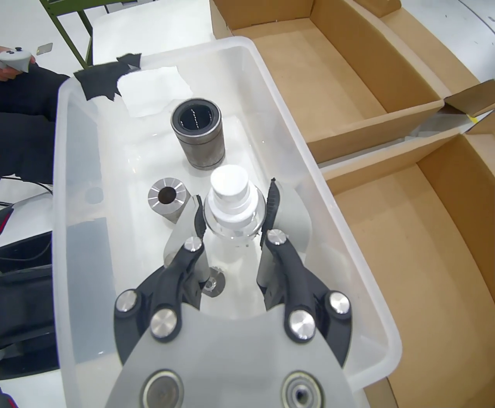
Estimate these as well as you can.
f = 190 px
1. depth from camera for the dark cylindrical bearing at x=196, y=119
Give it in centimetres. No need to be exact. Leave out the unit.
21
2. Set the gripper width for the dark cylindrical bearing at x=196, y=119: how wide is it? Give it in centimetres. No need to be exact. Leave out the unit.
5
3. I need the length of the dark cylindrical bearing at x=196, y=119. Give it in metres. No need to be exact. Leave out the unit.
0.08
